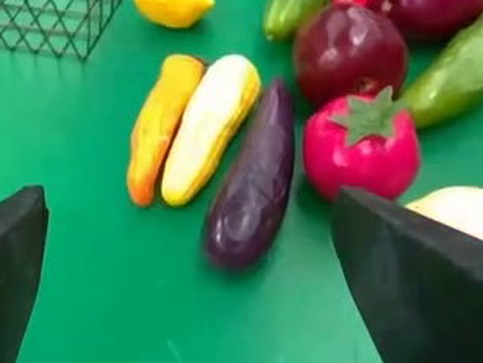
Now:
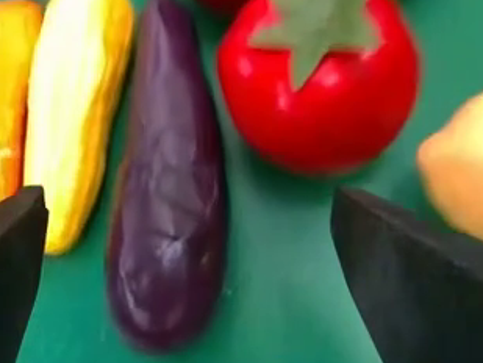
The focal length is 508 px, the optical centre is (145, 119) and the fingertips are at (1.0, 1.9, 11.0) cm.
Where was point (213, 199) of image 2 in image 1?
[281, 195]
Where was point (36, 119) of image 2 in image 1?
[186, 126]
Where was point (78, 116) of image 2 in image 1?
[214, 132]
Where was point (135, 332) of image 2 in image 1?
[213, 251]
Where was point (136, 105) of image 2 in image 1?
[250, 135]
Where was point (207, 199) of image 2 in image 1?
[277, 194]
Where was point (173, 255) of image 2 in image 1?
[251, 215]
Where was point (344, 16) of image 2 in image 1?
[382, 121]
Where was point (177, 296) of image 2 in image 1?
[246, 236]
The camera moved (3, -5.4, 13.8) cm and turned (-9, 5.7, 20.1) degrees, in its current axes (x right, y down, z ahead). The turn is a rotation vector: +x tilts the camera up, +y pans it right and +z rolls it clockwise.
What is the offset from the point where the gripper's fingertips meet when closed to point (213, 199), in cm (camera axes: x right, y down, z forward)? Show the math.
Match in image 1: (281, 195)
Lens distortion: small
Corrected for the turn = (281, 195) rotated by (9, -5.7, -20.1) degrees = (232, 74)
Disparity in y = 74 - 199 = -125 px
Pixels from centre = 74 - 119 = -45 px
Depth = (focal length * move down - pixels from centre * move ahead) / disparity = (508 * (-5.4) - (-45) * 13.8) / (-125) = (-2743.2 - (-621)) / (-125) = -2122.2 / (-125) = 17.0 cm
Right of the camera = (x - centre x) * depth / focal length = (213 - 145) * 17.0 / 508 = 2.3 cm
Down from the camera = (y - centre y) * depth / focal length = (199 - 119) * 17.0 / 508 = 2.7 cm
Offset = (right, down, depth) - fingertips = (2.3, 2.7, 17.0) - (1.0, 1.9, 11.0) = (1.3, 0.8, 6.0) cm
Would the fingertips close on that exact spot? no
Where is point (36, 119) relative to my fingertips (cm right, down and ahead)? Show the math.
Match in image 1: (186, 126)
Lens distortion: small
Corrected for the turn = (186, 126) rotated by (9, -5.7, -20.1) degrees = (122, 41)
Disparity in x = 122 - 36 = 86 px
Pixels from centre = 122 - 145 = -23 px
Depth = (focal length * move right - pixels from centre * move ahead) / disparity = (508 * 3 - (-23) * 13.8) / 86 = (1524 - (-317.4)) / 86 = 1841.4 / 86 = 21.4 cm
Right of the camera = (x - centre x) * depth / focal length = (36 - 145) * 21.4 / 508 = -4.6 cm
Down from the camera = (y - centre y) * depth / focal length = (119 - 119) * 21.4 / 508 = 0.0 cm
Offset = (right, down, depth) - fingertips = (-4.6, 0.0, 21.4) - (1.0, 1.9, 11.0) = (-5.6, -1.9, 10.4) cm
Would the fingertips close on that exact spot? no
